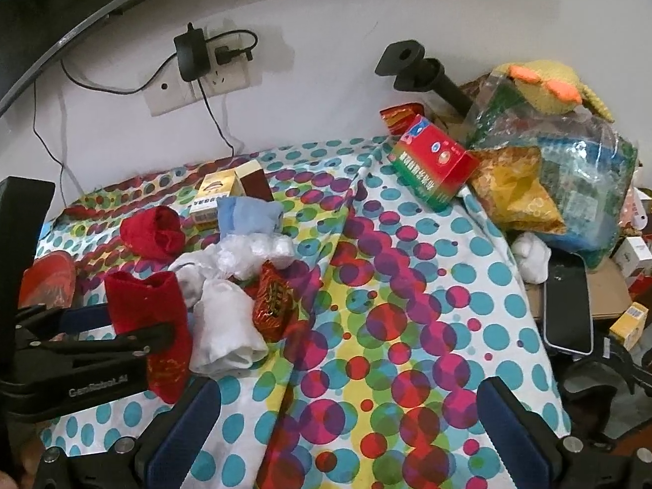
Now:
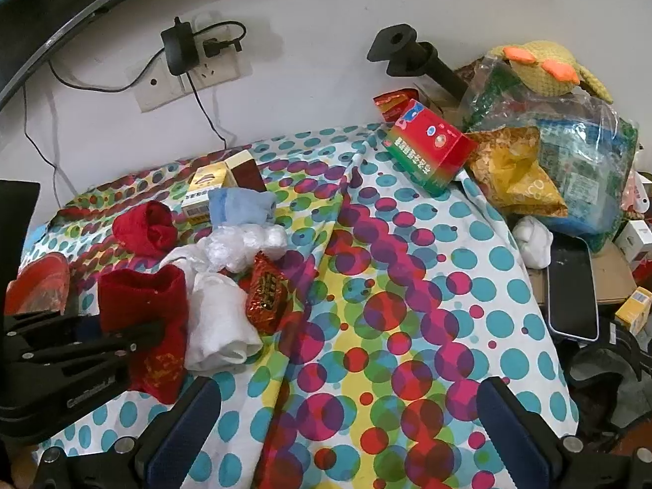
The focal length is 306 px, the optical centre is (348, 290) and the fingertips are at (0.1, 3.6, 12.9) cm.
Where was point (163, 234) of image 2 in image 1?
[172, 239]
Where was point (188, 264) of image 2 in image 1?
[196, 269]
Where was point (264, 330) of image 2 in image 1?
[269, 337]
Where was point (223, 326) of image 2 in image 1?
[231, 332]
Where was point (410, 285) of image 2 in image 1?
[411, 298]
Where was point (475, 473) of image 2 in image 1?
[469, 478]
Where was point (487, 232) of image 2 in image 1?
[487, 247]
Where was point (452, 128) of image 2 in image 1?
[456, 145]
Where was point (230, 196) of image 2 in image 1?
[239, 205]
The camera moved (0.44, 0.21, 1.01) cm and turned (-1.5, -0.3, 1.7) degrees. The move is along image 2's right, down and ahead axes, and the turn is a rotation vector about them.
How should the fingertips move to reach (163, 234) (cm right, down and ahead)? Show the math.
In image 1: (172, 239)
Lens distortion: too large to triangulate
Depth by eye ≈ 27.6 cm
Right of the camera ≈ -19.6 cm
Down from the camera ≈ -5.9 cm
From the fingertips = (right, down, depth) - fingertips = (-19.6, -5.9, 27.6) - (0.1, 3.6, 12.9) = (-19.7, -9.5, 14.7) cm
Would the fingertips close on that exact spot? no
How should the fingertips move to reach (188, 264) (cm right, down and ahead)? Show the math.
In image 1: (196, 269)
Lens distortion: too large to triangulate
Depth by eye ≈ 24.3 cm
Right of the camera ≈ -14.1 cm
Down from the camera ≈ -2.3 cm
From the fingertips = (right, down, depth) - fingertips = (-14.1, -2.3, 24.3) - (0.1, 3.6, 12.9) = (-14.2, -5.9, 11.4) cm
Would the fingertips close on that exact spot? no
